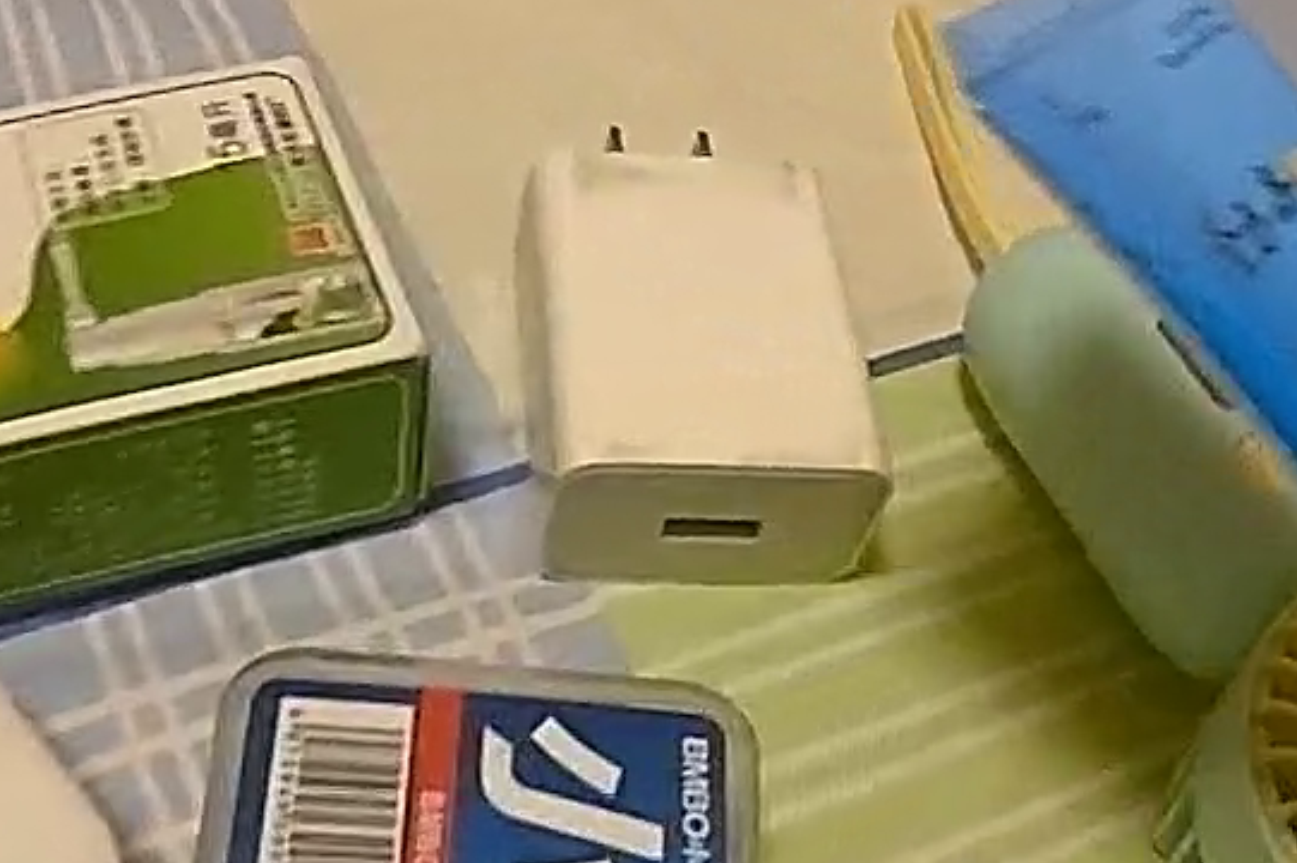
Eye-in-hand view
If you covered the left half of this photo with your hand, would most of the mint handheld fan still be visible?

yes

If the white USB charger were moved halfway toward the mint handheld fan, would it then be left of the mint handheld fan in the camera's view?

yes

